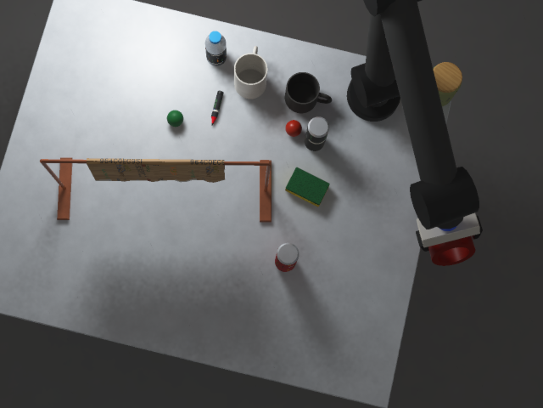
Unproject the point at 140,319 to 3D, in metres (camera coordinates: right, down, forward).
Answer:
(-0.323, 0.283, 2.240)

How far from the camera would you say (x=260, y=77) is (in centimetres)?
237.6

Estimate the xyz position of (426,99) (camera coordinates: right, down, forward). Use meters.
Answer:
(0.323, -0.216, 1.894)

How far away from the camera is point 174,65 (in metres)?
2.38

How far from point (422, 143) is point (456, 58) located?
1303mm

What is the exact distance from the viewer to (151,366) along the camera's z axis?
112.96 inches

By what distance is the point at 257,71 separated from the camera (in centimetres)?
237.9

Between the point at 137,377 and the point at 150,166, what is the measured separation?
41.23 inches

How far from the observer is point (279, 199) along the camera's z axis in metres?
2.31

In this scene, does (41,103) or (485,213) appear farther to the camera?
(485,213)

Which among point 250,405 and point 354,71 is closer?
point 354,71

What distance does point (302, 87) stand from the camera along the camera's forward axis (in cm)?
237.4

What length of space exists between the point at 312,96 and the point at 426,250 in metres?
0.52

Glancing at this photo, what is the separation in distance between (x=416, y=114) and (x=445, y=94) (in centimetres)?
40.8

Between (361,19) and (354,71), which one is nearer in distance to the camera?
(354,71)

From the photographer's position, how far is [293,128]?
2.31 metres

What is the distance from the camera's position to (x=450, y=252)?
219.8 cm
